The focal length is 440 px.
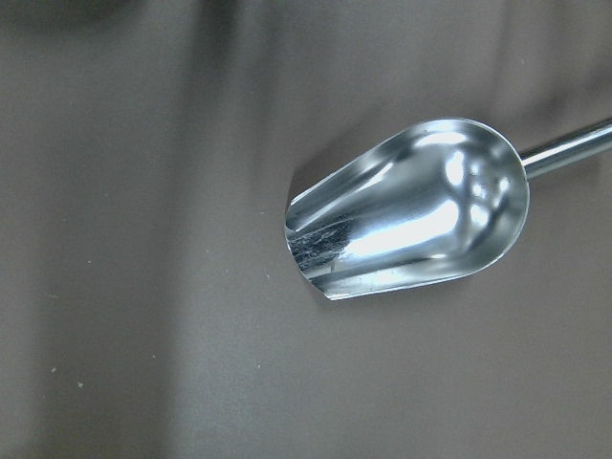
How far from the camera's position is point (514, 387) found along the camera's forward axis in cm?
32.4

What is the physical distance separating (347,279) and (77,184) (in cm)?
17.9

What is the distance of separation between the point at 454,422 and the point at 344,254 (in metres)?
0.15

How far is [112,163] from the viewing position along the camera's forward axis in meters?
0.27

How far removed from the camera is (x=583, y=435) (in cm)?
33.5

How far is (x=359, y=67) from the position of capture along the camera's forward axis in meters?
0.28

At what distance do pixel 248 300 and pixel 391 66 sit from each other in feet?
0.59

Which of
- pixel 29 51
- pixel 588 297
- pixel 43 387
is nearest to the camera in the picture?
pixel 29 51

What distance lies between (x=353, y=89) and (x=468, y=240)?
119 mm

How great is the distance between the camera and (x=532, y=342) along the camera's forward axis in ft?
1.05

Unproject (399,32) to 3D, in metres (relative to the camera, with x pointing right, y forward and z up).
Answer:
(0.058, 0.281, 0.125)

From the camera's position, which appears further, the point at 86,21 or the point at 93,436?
the point at 93,436

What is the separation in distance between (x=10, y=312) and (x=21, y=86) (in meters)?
0.14

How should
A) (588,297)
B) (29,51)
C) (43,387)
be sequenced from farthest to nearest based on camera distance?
(588,297)
(43,387)
(29,51)

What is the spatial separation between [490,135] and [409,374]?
17.2 cm

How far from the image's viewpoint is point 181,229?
28.3 cm

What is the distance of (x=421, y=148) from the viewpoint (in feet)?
0.88

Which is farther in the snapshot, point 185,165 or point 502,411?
point 502,411

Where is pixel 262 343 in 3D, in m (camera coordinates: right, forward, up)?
(-0.030, 0.299, -0.078)

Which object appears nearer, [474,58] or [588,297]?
[474,58]

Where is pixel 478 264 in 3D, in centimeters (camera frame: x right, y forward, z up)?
(10.4, 26.8, -2.2)

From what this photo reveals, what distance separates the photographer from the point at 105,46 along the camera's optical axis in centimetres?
26.4

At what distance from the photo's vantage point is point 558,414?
330mm
